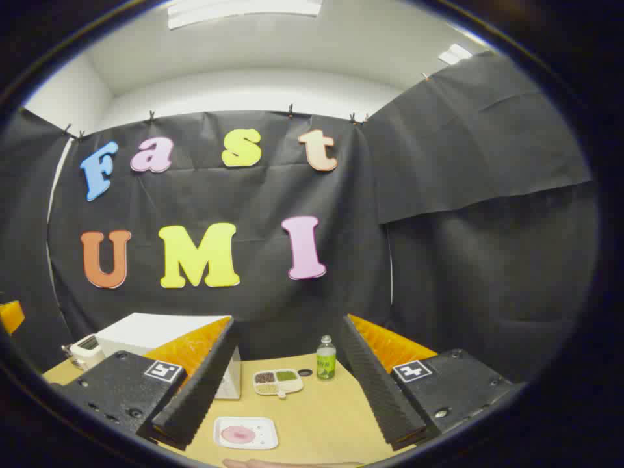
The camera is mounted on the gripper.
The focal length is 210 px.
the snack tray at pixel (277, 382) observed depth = 0.542 m
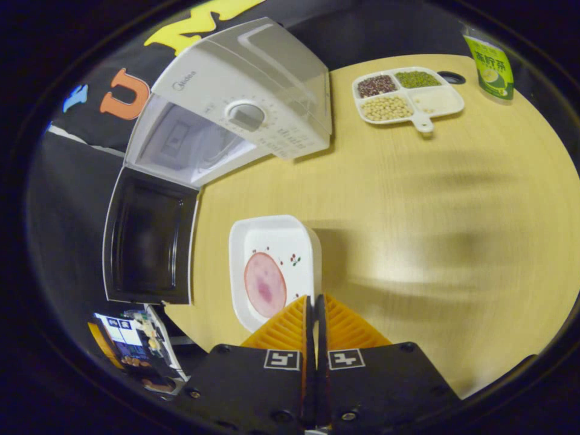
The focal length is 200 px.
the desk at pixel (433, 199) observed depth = 0.150 m
